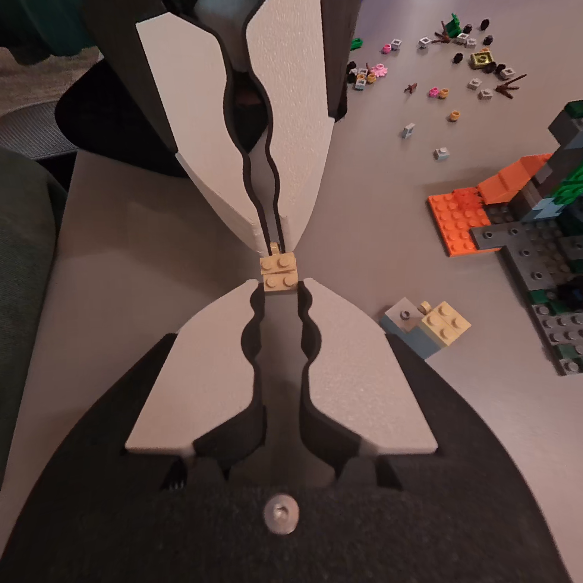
[request] distance camera the surface at (573, 359)
Give it in meters. Round it. Reply in plain English.
[reply] Seen from the camera, the surface at (573, 359) lies at a depth of 0.16 m.
[request] depth of the surface at (372, 95)
Give it in meters. Round it. Reply in plain English.
[reply] By my estimate, the surface at (372, 95) is 0.27 m from the camera.
[request] Tell me the distance from the viewpoint to the surface at (140, 508). Give it in meters. Round it. Reply in plain English.
[reply] By my estimate, the surface at (140, 508) is 0.05 m from the camera.
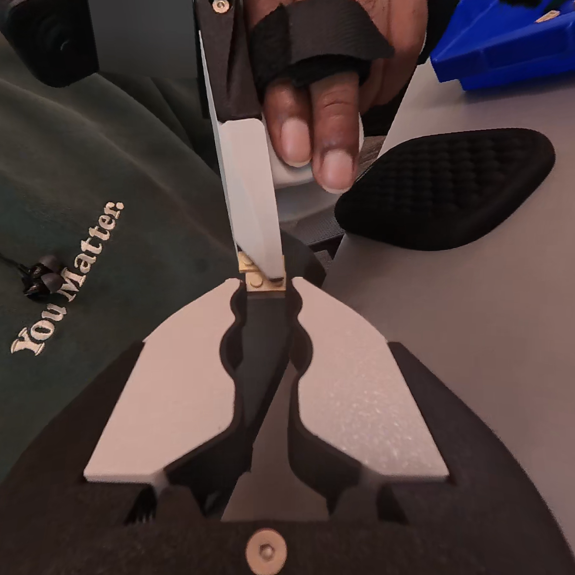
[request] distance camera the surface at (250, 32)
Give it in meters. Round it. Reply in plain English.
[reply] Seen from the camera, the surface at (250, 32) lies at a depth of 0.13 m.
[request] depth of the surface at (563, 519)
Give it in meters. Round it. Reply in plain English.
[reply] By my estimate, the surface at (563, 519) is 0.14 m from the camera.
[request] Tell me the distance from the viewpoint to the surface at (142, 450). Give it in meters. Round it. Reply in plain English.
[reply] By my estimate, the surface at (142, 450) is 0.06 m from the camera.
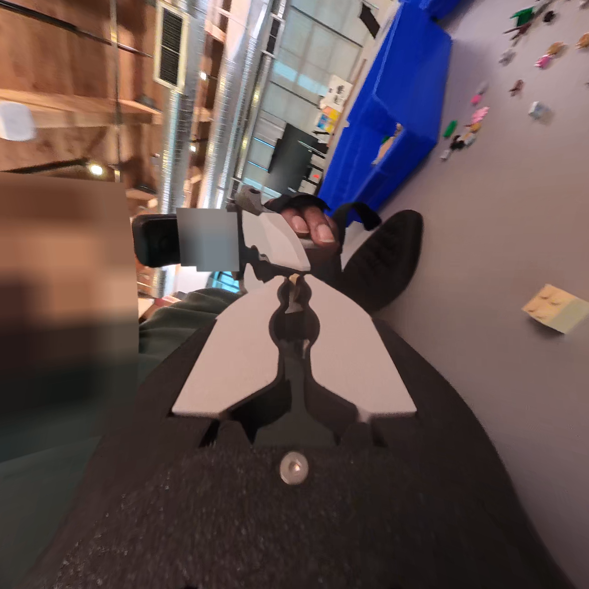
[request] distance camera the surface at (162, 192)
Give it in meters. Round it. Reply in plain English.
[reply] Seen from the camera, the surface at (162, 192) lies at a depth of 3.71 m.
[request] depth of the surface at (108, 33)
Give it in meters. Round it. Reply in plain English.
[reply] By my estimate, the surface at (108, 33) is 2.75 m from the camera.
[request] Tell me the distance from the viewpoint to the surface at (389, 213). Give it in meters. Round it. Reply in plain English.
[reply] By my estimate, the surface at (389, 213) is 0.38 m from the camera.
